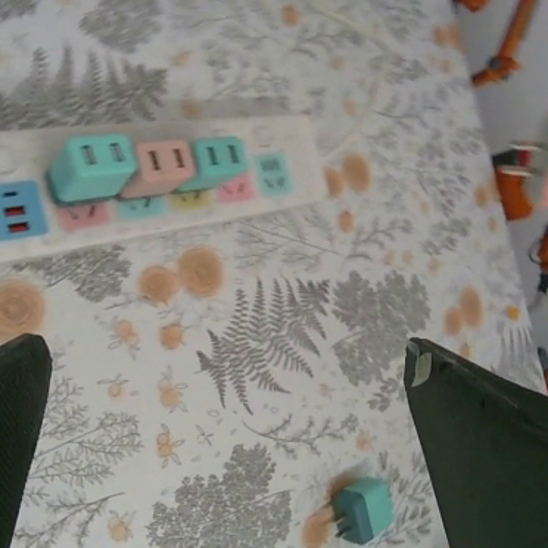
Of the white power strip and the teal plug seen at <364, 503>, the one sitting further away is the teal plug.
The breadth of the teal plug seen at <364, 503> is about 0.050 metres.
